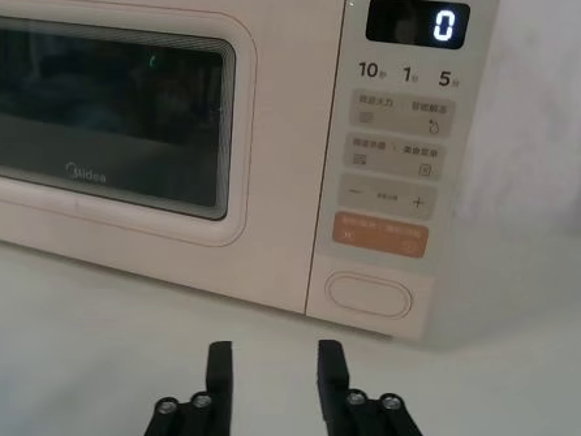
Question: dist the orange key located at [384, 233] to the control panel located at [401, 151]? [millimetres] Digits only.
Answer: 55

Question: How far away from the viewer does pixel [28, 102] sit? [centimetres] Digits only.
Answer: 36

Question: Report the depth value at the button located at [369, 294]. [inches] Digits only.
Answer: 14

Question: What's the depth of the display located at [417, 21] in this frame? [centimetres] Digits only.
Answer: 28

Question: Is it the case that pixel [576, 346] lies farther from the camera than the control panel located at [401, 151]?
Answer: Yes

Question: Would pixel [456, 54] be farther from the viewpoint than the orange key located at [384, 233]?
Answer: No

